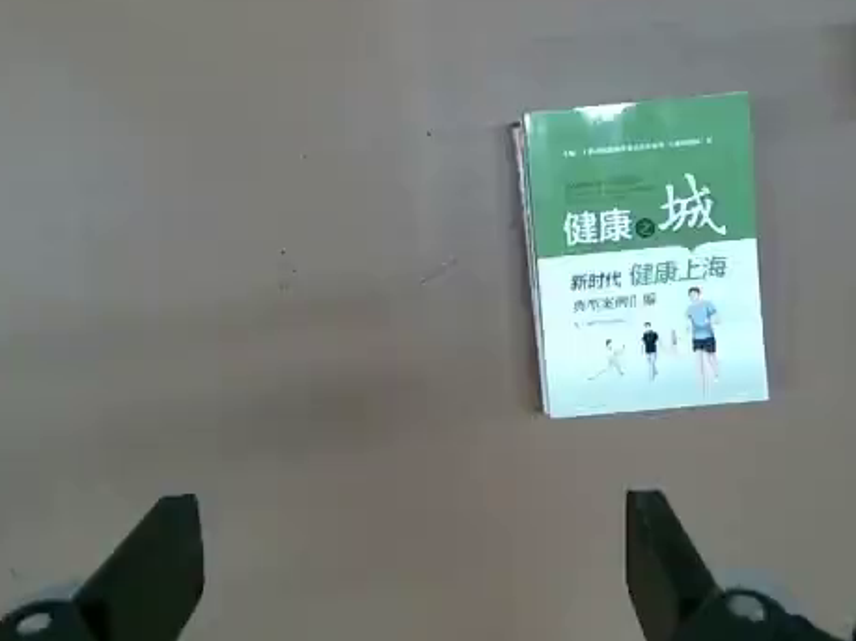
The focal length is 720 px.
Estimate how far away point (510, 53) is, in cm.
59.0
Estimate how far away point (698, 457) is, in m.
0.61
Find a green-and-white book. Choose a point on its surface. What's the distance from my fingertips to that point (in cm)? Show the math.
Where the fingertips would meet: pixel (419, 496), depth ≈ 15.6 cm
Green-and-white book: pixel (644, 254), depth ≈ 55.8 cm
Forward = object depth − fingertip depth = 55.8 − 15.6 = 40.2 cm
Right of the fingertips ≈ 15.1 cm
Down from the fingertips ≈ -4.6 cm
Straight-line distance = √(forward² + right² + down²) = √(40.2² + 15.1² + (-4.6)²) = 43.2 cm
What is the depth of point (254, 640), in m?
0.62
